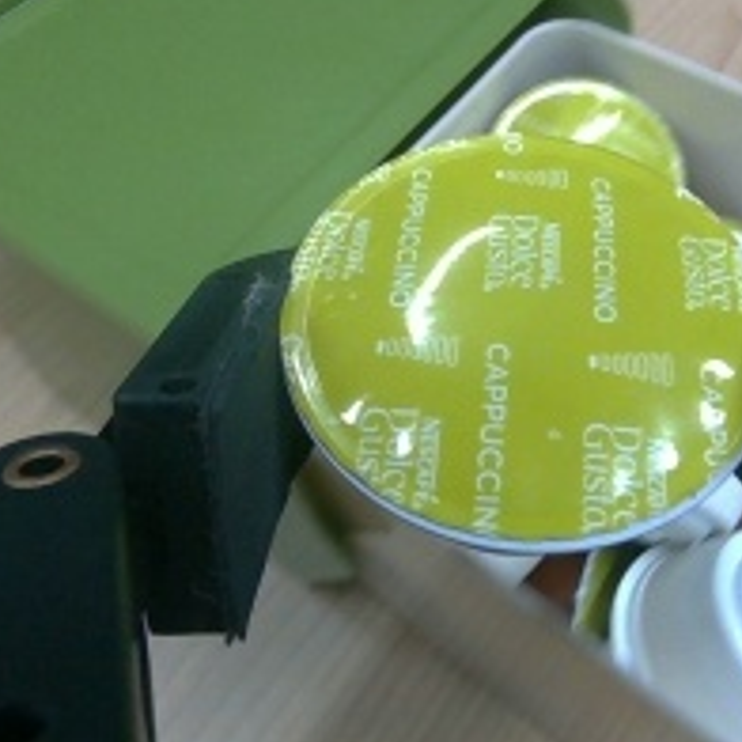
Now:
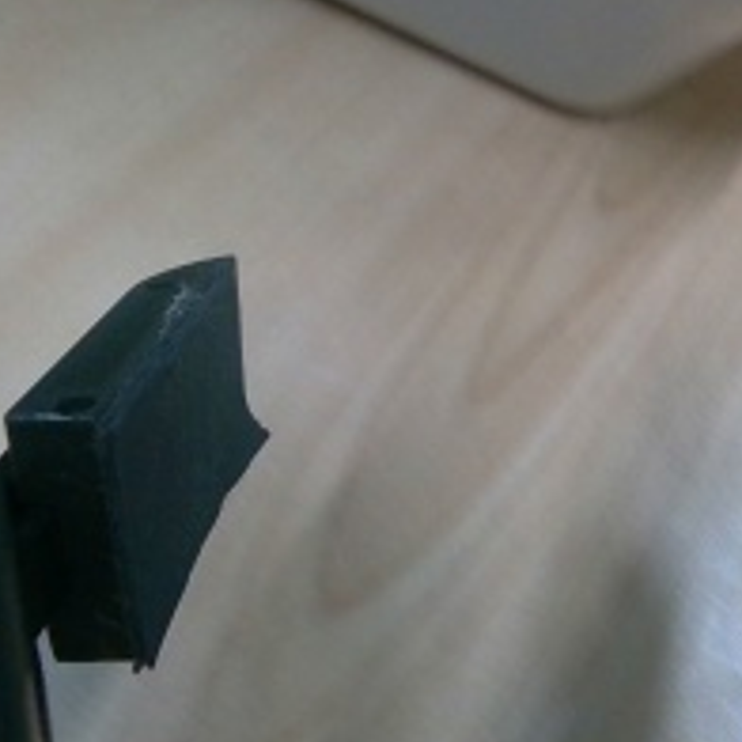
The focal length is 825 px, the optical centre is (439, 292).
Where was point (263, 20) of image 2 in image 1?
[360, 633]
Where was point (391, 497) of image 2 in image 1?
out of view
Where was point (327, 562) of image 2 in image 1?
out of view
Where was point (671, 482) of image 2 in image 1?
out of view
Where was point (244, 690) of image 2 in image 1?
out of view
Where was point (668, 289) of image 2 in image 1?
out of view
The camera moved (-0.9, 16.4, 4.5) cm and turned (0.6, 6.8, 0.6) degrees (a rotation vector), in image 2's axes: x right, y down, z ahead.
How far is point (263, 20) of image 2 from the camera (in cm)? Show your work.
Same point in image 1: (360, 633)
Lens distortion: small
With the camera's turn undone = (360, 633) rotated by (-0.6, -6.8, -0.6) degrees = (263, 651)
Shift in y = 651 - 20 = 631 px
Pixels from centre = 651 - 292 = 359 px
Depth = (focal length · move down - pixels from centre · move ahead) / shift = (825 · 16.4 - 359 · 4.5) / 631 = (13530 - 1615.5) / 631 = 11914.5 / 631 = 18.9 cm
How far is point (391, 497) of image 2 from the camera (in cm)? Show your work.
Same point in image 1: out of view, so can't triangulate
Depth ≈ 12.2 cm
